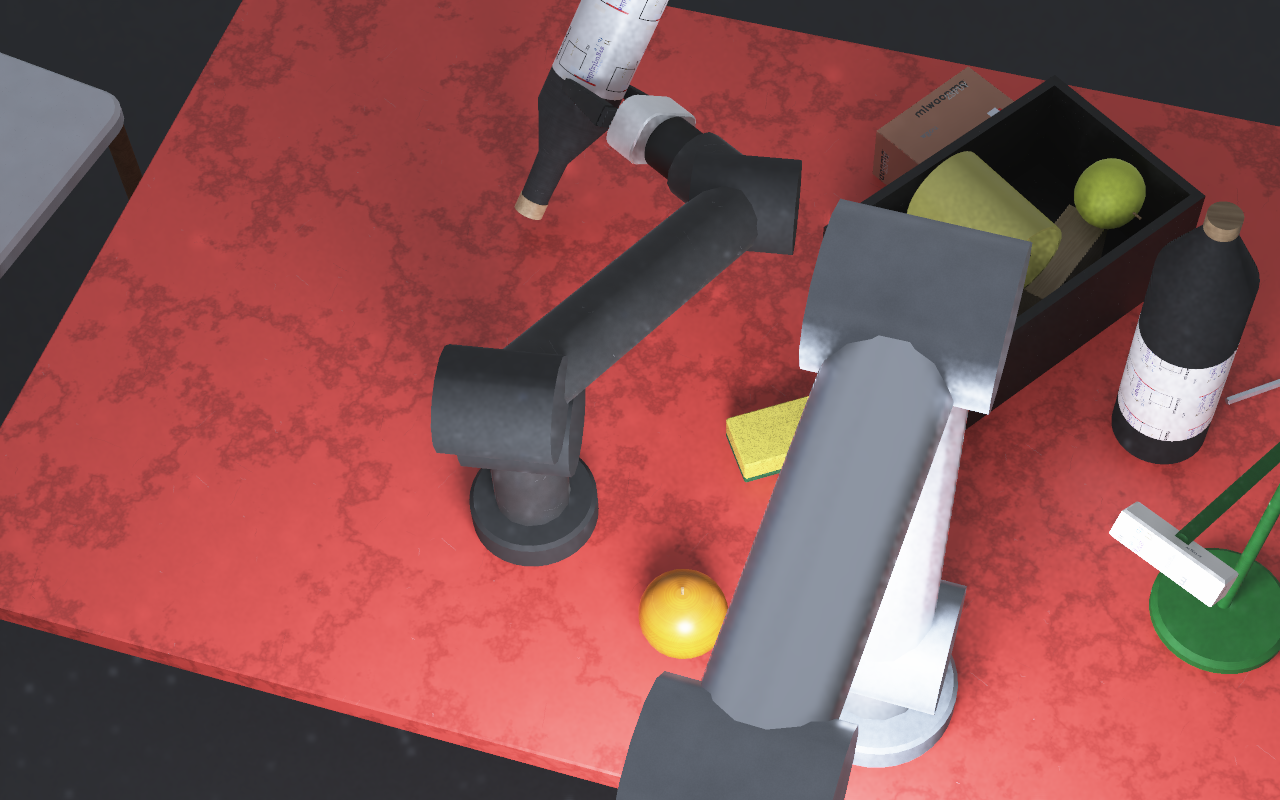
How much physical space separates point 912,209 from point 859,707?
1.577ft

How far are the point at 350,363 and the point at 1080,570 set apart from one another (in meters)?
0.72

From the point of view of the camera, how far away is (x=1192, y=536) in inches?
58.45

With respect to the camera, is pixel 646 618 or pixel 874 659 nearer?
pixel 874 659

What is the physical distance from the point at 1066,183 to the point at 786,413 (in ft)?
1.36

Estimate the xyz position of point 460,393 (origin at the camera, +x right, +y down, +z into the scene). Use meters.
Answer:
(-0.142, -0.005, 1.621)

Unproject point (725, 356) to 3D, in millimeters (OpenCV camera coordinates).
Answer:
(83, -42, 1992)

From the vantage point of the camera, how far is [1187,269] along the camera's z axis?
1.71 metres

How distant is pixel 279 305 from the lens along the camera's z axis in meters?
2.04

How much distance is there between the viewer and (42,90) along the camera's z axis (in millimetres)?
2668

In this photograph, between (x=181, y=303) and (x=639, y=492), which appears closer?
(x=639, y=492)

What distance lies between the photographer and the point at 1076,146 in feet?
6.69

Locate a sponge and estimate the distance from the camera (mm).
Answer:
(763, 438), 1903 mm

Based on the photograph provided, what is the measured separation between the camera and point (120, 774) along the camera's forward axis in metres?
2.62

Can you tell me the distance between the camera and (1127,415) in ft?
6.17

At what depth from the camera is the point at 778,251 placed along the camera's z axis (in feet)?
6.18

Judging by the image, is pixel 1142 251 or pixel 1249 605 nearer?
pixel 1249 605

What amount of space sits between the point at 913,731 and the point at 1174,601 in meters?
0.27
